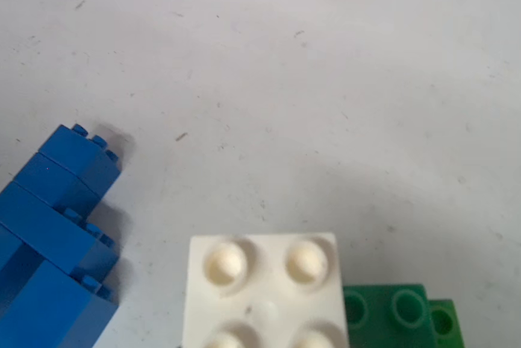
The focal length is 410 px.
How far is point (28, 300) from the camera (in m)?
0.188
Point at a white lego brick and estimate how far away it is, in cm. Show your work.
Pixel: (266, 339)
Opposite edges: (183, 328), (345, 325)
Span in the image = √((345 - 183)² + (328 - 325)²) = 162 px
Real span ≈ 3.1 cm
Depth = focal length · real span / span in the image = 410 · 3.1 / 162 = 7.8 cm
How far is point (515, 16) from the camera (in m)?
0.287
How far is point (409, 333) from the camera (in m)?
0.115
